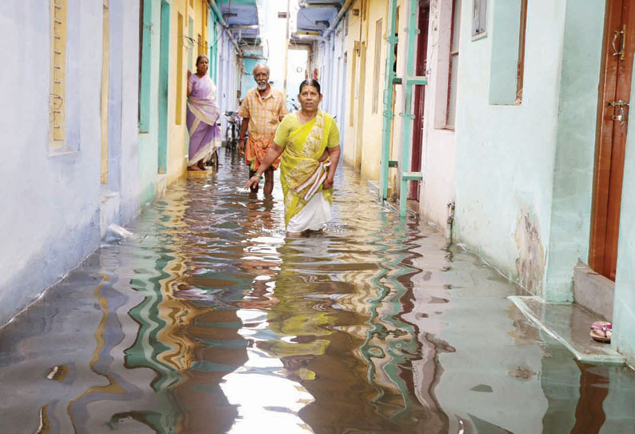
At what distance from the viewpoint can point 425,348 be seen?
159 inches

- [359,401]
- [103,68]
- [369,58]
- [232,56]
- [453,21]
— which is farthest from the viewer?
[232,56]

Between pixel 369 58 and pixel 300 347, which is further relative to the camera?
pixel 369 58

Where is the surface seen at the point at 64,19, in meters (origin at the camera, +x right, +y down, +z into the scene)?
(-1.72, -1.34, 5.66)

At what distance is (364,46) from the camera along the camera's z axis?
17.2 metres

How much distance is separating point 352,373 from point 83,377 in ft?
3.69

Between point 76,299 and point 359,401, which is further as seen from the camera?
point 76,299

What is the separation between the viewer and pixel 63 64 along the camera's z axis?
18.6 ft

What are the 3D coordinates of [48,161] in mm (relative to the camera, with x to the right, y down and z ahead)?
(-1607, -332, 4965)

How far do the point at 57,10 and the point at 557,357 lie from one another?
12.9 feet

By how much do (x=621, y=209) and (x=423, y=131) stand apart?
601 cm

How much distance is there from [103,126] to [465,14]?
11.3ft

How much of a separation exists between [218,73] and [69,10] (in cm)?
1793

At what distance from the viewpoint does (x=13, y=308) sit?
4355 millimetres

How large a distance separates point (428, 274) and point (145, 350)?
2.72 metres

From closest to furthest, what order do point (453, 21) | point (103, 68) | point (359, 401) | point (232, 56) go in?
point (359, 401), point (103, 68), point (453, 21), point (232, 56)

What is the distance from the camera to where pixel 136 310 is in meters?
4.64

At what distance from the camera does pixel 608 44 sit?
4953 millimetres

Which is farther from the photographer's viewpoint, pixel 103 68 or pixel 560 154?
pixel 103 68

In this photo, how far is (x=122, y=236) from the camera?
727 centimetres

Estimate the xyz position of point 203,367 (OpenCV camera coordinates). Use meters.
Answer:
(-0.49, 0.65, 3.60)

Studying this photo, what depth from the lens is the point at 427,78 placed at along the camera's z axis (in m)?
9.55

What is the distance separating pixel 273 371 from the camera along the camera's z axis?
11.7 ft
